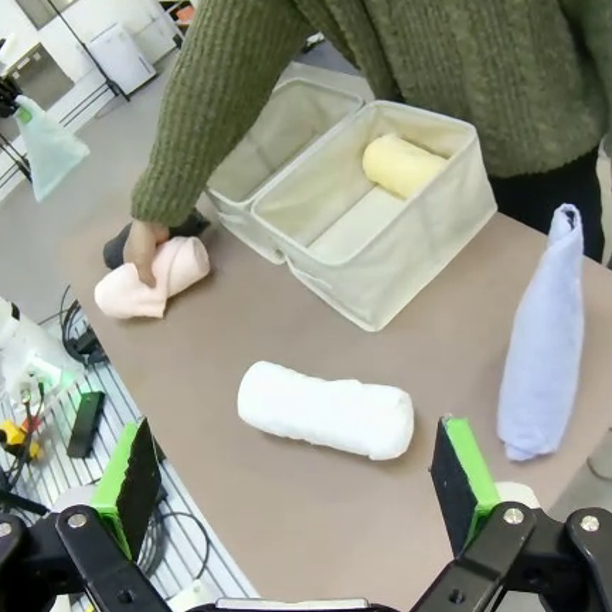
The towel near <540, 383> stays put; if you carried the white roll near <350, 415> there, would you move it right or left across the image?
right
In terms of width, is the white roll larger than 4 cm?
yes
